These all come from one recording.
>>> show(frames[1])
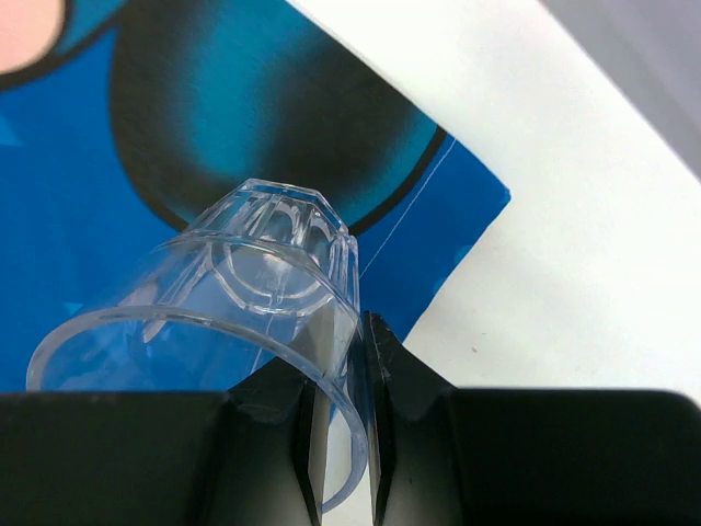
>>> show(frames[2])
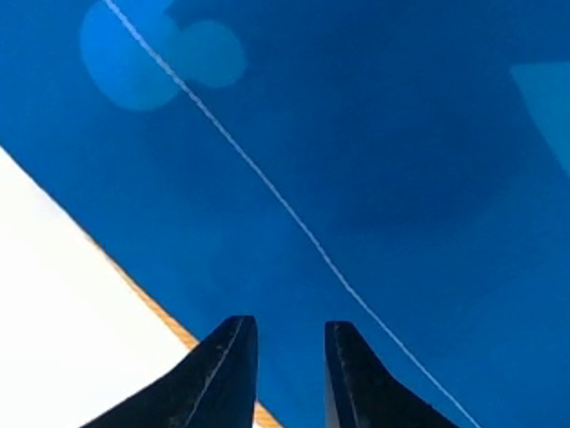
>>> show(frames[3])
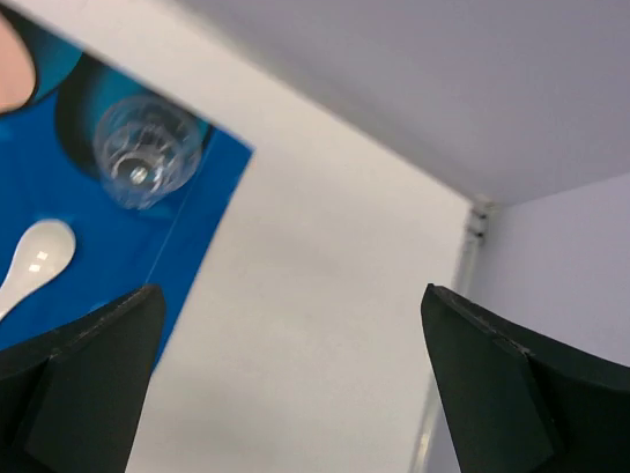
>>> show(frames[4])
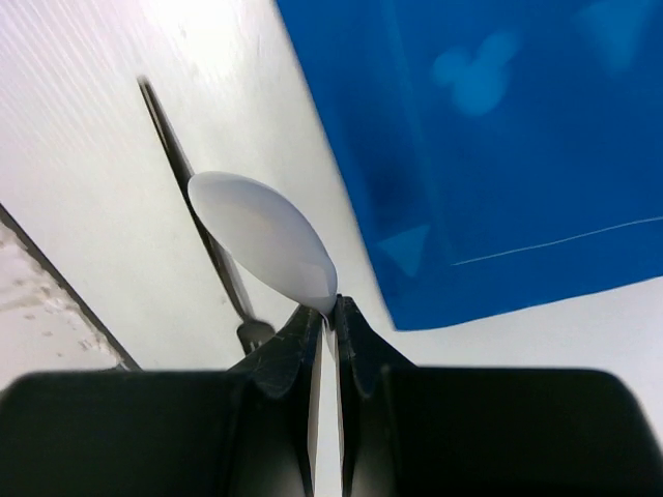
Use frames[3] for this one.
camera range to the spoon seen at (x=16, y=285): 374 mm
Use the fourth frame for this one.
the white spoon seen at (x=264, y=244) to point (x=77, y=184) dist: 153 mm
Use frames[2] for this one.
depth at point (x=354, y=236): 170 mm
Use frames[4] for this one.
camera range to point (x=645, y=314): 256 mm
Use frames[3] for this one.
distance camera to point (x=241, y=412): 448 mm
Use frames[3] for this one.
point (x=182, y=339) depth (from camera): 435 mm
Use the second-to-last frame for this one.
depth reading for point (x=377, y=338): 541 mm
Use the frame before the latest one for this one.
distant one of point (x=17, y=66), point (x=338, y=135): point (x=338, y=135)
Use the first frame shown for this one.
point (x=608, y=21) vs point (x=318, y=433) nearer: point (x=318, y=433)
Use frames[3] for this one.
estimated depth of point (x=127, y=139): 445 mm
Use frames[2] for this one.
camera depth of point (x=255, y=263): 179 mm
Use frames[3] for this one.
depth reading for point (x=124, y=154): 440 mm
